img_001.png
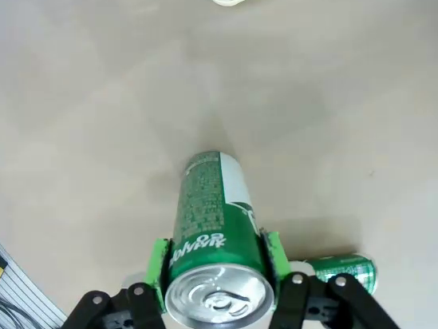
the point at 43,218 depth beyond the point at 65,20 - 0.068 m
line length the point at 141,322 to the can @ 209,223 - 0.056 m
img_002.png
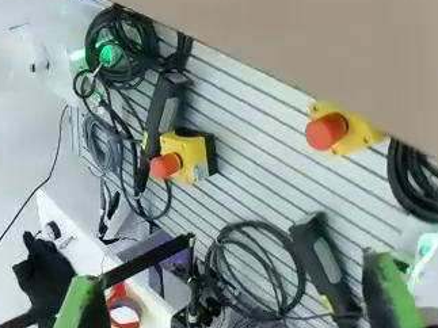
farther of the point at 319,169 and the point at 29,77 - The point at 29,77
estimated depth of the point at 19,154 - 2.136 m
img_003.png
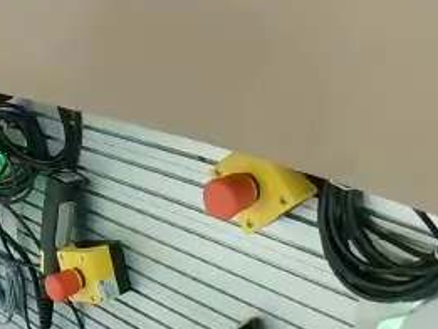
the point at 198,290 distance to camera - 0.730 m
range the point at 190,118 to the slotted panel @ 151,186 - 0.272 m
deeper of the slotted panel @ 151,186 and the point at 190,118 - The slotted panel @ 151,186
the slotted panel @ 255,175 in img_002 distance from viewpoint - 0.784 m
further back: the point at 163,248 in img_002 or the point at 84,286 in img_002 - The point at 163,248 in img_002
